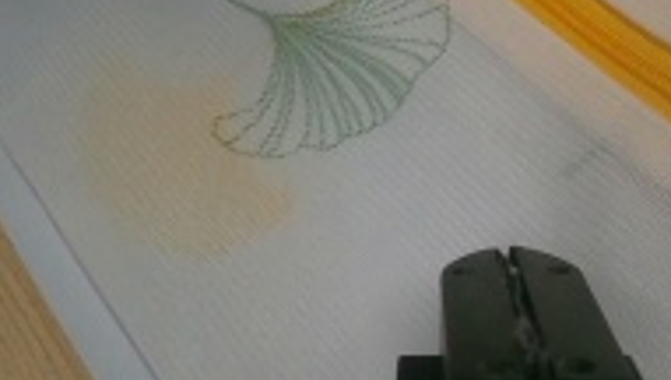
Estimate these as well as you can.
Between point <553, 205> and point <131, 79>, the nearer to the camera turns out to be point <553, 205>.
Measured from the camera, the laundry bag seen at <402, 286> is 0.12 meters away.
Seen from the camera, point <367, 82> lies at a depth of 0.14 meters.
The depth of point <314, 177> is 0.13 meters.
